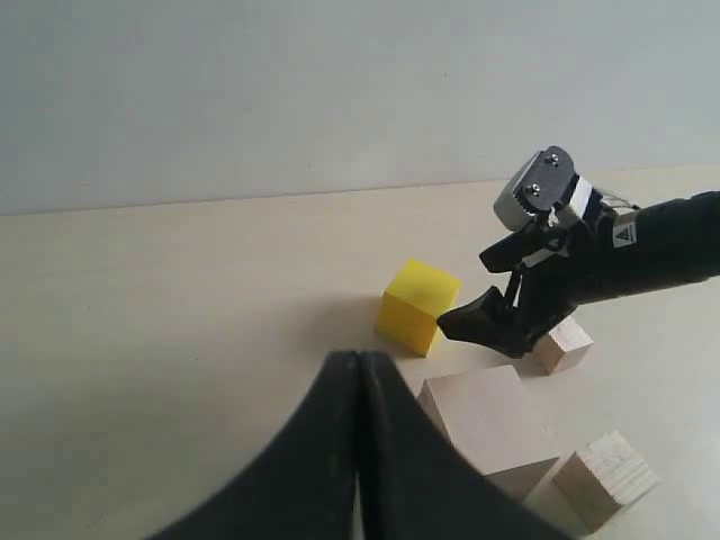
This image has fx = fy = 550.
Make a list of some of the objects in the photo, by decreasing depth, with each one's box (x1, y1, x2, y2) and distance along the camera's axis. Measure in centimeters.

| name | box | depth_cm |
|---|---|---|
| wooden block | [532, 316, 593, 374] | 54.0 |
| yellow block | [377, 259, 461, 357] | 53.0 |
| wooden block | [554, 431, 659, 532] | 43.3 |
| wooden block | [418, 366, 559, 498] | 42.3 |

